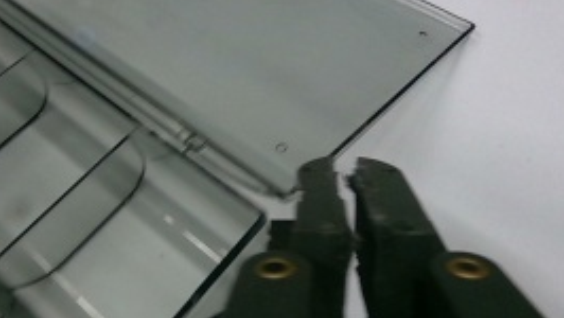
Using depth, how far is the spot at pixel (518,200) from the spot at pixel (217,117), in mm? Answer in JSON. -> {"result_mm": 114}
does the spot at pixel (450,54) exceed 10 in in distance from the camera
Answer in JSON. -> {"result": false}
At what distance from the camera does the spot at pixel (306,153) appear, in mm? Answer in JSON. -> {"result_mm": 170}
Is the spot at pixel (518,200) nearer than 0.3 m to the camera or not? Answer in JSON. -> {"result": true}
